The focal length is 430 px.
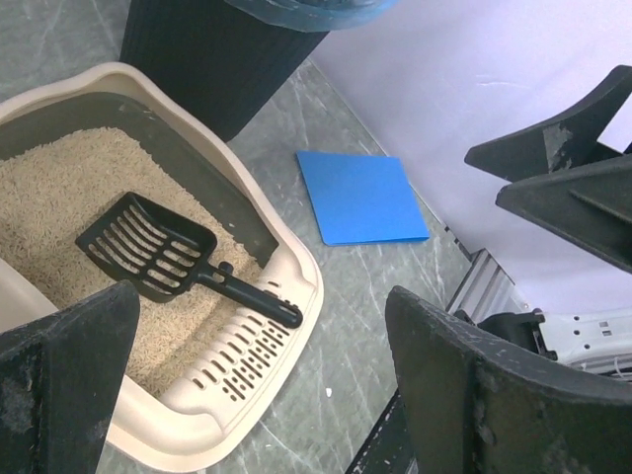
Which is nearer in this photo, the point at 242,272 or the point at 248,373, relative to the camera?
the point at 248,373

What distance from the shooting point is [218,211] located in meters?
0.503

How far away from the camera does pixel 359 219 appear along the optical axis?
26.63 inches

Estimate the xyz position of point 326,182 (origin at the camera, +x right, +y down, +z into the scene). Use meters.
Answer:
(0.015, -0.086, 0.672)

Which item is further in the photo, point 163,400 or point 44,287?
point 44,287

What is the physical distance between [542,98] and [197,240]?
1.917 ft

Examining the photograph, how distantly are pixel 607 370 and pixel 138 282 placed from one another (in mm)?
532

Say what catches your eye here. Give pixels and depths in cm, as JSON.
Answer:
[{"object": "blue sheet", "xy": [361, 196], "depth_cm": 70.0}]

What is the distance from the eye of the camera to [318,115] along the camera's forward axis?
0.749 m

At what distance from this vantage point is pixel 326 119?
0.756 metres

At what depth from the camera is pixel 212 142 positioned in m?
0.425

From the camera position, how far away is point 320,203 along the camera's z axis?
2.115 feet

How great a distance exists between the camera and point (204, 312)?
45.0 centimetres

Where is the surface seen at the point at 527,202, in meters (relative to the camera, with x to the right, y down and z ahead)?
(0.118, -0.019, 0.249)

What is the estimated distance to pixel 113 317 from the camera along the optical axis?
12.1 cm

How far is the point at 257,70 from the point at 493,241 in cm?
59.2

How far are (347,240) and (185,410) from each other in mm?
368

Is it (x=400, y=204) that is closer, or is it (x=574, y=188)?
(x=574, y=188)
